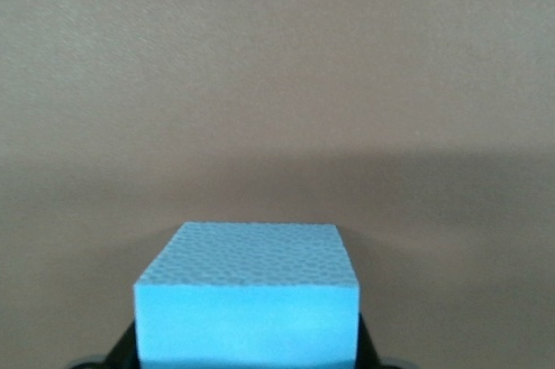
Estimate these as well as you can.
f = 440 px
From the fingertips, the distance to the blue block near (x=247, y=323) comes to 2.0 in.
